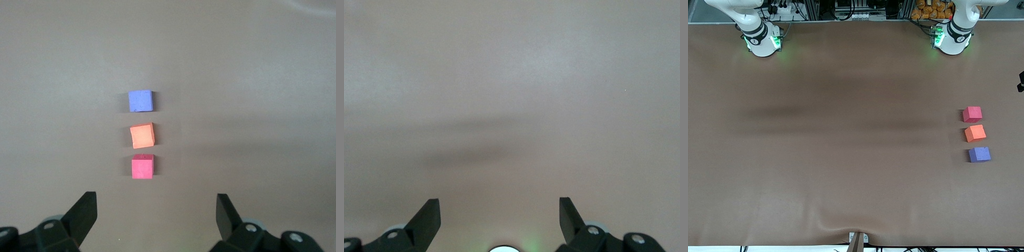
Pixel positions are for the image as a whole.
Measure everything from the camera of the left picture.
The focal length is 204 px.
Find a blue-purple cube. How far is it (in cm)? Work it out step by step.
Location: (140, 100)
Opposite edges: (129, 102), (152, 100)
Span in the image = √((152 − 129)² + (102 − 100)²) = 23 px
Physical span ≈ 6.7 cm
Depth = focal length × physical span / span in the image = 204 × 6.7 / 23 = 59.4 cm
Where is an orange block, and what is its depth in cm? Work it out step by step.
Location: (142, 136)
Opposite edges: (141, 123), (144, 147)
Span in the image = √((144 − 141)² + (147 − 123)²) = 24 px
Physical span ≈ 6.9 cm
Depth = focal length × physical span / span in the image = 204 × 6.9 / 24 = 58.7 cm
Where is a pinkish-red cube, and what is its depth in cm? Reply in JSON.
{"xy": [142, 167], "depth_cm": 60.3}
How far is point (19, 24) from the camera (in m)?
0.60
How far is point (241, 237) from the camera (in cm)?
9.8
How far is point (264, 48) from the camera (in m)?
0.61
